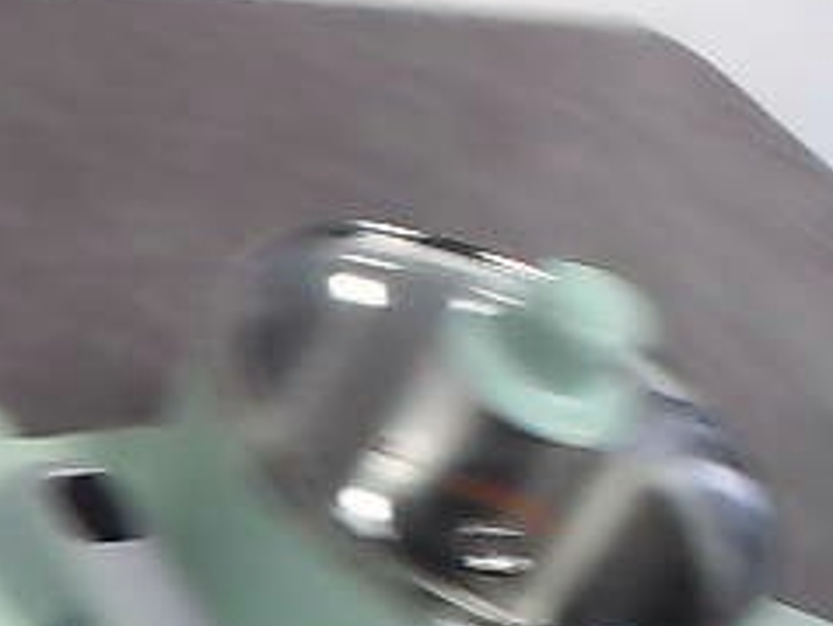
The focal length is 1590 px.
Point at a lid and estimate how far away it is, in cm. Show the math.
Pixel: (456, 407)
Edges: (258, 250), (740, 611)
Apparent size = sqrt((740 - 258)**2 + (611 - 250)**2) = 602 px
Real size ~ 15.1 cm
Depth = focal length * real size / apparent size = 1590 * 15.1 / 602 = 39.9 cm
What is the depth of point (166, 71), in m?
0.796
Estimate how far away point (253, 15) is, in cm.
89.0
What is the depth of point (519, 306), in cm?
38.6
